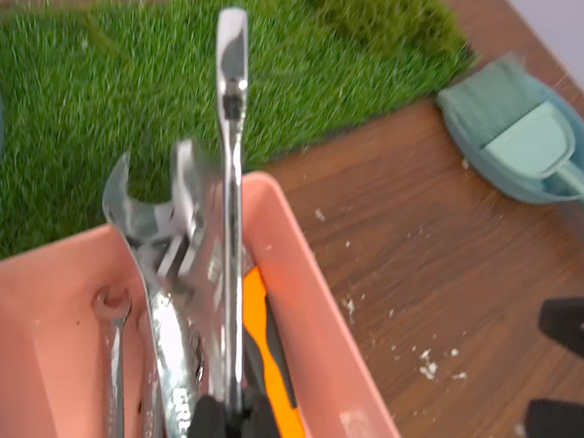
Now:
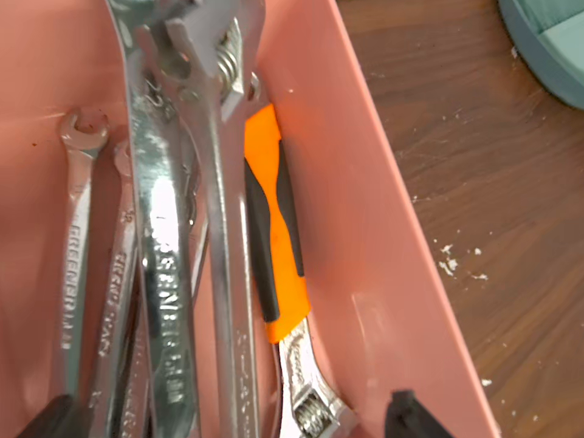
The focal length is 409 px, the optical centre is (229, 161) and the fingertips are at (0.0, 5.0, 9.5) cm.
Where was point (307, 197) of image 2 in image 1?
[291, 338]
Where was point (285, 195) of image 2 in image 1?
[274, 341]
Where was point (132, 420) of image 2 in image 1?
out of view
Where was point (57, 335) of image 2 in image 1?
out of view
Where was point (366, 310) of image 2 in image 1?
[353, 427]
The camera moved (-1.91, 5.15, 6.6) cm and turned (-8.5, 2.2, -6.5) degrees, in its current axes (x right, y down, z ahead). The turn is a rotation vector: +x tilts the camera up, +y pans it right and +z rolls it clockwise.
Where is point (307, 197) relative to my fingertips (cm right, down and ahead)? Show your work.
Match in image 1: (291, 338)
Lens distortion: small, but non-square pixels can throw off triangulation
Estimated depth ~ 20.1 cm
Right of the camera = (x - centre x) * depth / focal length = (307 - 229) * 20.1 / 409 = 3.8 cm
Down from the camera = (y - centre y) * depth / focal length = (197 - 161) * 20.1 / 409 = 1.8 cm
From the fingertips = (right, down, depth) - fingertips = (3.8, 1.8, 20.1) - (0.0, 5.0, 9.5) = (3.8, -3.2, 10.6) cm
Between the fingers? no
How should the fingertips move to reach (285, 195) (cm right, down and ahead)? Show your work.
Match in image 1: (274, 341)
Lens distortion: small, but non-square pixels can throw off triangulation
Estimated depth ~ 20.4 cm
Right of the camera = (x - centre x) * depth / focal length = (285 - 229) * 20.4 / 409 = 2.8 cm
Down from the camera = (y - centre y) * depth / focal length = (195 - 161) * 20.4 / 409 = 1.7 cm
From the fingertips = (right, down, depth) - fingertips = (2.8, 1.7, 20.4) - (0.0, 5.0, 9.5) = (2.8, -3.3, 10.9) cm
Between the fingers? no
